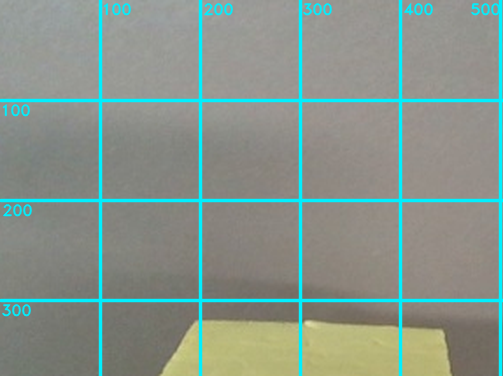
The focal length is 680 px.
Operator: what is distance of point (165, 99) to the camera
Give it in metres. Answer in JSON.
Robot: {"result_m": 0.242}
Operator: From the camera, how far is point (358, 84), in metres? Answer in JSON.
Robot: {"result_m": 0.220}
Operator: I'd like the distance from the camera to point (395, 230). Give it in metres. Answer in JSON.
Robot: {"result_m": 0.223}
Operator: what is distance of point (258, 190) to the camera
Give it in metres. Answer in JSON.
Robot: {"result_m": 0.236}
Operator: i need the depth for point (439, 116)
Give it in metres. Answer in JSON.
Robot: {"result_m": 0.213}
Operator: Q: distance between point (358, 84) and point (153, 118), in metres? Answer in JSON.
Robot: {"result_m": 0.072}
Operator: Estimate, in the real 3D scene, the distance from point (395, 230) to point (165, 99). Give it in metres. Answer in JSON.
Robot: {"result_m": 0.090}
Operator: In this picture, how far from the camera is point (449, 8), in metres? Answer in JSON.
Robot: {"result_m": 0.207}
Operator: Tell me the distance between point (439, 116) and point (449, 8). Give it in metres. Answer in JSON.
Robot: {"result_m": 0.032}
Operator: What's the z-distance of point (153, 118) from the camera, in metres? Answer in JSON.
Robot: {"result_m": 0.245}
